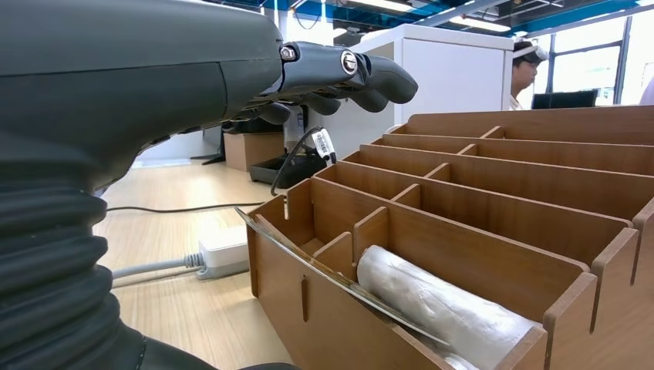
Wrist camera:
What's the camera's distance to the spot at pixel <461, 119>?
A: 23.3 centimeters B: 11.4 centimeters
A: 23.3 centimeters
Taking 24 centimeters as the threshold, is the spot at pixel <426, 321> beyond it from the camera?
A: No B: Yes
A: No
Is the spot at pixel <557, 287> at a shallower depth than the spot at pixel <292, 136>?
A: Yes B: No
A: Yes
Give me the range from the camera to the spot at pixel <463, 281>.
A: 6.2 centimeters B: 13.6 centimeters C: 29.9 centimeters D: 65.7 centimeters
B: 13.6 centimeters
Let me check the distance from the spot at pixel <463, 281> to the spot at pixel <426, 321>.
2.5 centimeters
